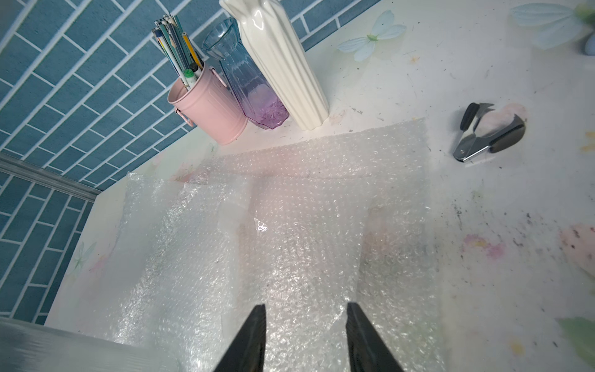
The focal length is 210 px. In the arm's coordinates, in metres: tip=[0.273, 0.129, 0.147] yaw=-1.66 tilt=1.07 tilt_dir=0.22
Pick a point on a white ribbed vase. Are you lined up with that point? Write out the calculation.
White ribbed vase: pixel (284, 65)
Going straight down, the gripper lands at: (369, 318)
Error right in the picture: about -0.039 m
Error up in the picture: about 0.248 m
Picture right, in the arm's axes = (cos(yaw), sin(yaw)) = (cos(-1.66), sin(-1.66)) = (-0.089, -0.996)
Picture up, in the arm's axes = (-sin(yaw), cos(yaw)) = (0.996, -0.089)
Move = error right * picture right + error up * picture up = -0.039 * (-0.089, -0.996) + 0.248 * (0.996, -0.089) = (0.250, 0.017) m
Goal = tip + move = (0.273, 0.129) + (0.250, 0.017) = (0.523, 0.146) m
Distance to move = sqrt(0.250^2 + 0.017^2) = 0.251 m
Lined up (within 0.02 m)? 0.251 >= 0.02, so no
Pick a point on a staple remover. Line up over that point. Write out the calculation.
Staple remover: pixel (491, 138)
Going straight down, the gripper lands at: (369, 318)
Error right in the picture: about 0.141 m
Error up in the picture: about 0.143 m
Picture right, in the arm's axes = (cos(yaw), sin(yaw)) = (cos(-1.66), sin(-1.66)) = (-0.089, -0.996)
Picture up, in the arm's axes = (-sin(yaw), cos(yaw)) = (0.996, -0.089)
Move = error right * picture right + error up * picture up = 0.141 * (-0.089, -0.996) + 0.143 * (0.996, -0.089) = (0.130, -0.153) m
Goal = tip + move = (0.273, 0.129) + (0.130, -0.153) = (0.403, -0.024) m
Distance to move = sqrt(0.130^2 + (-0.153)^2) = 0.201 m
Lined up before the move (within 0.02 m)? 0.201 >= 0.02, so no
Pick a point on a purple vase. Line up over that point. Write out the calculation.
Purple vase: pixel (257, 96)
Going straight down, the gripper lands at: (369, 318)
Error right in the picture: about -0.120 m
Error up in the picture: about 0.293 m
Picture right, in the arm's axes = (cos(yaw), sin(yaw)) = (cos(-1.66), sin(-1.66)) = (-0.089, -0.996)
Picture up, in the arm's axes = (-sin(yaw), cos(yaw)) = (0.996, -0.089)
Move = error right * picture right + error up * picture up = -0.120 * (-0.089, -0.996) + 0.293 * (0.996, -0.089) = (0.303, 0.093) m
Goal = tip + move = (0.273, 0.129) + (0.303, 0.093) = (0.576, 0.222) m
Distance to move = sqrt(0.303^2 + 0.093^2) = 0.317 m
Lined up before the move (within 0.02 m)? 0.317 >= 0.02, so no
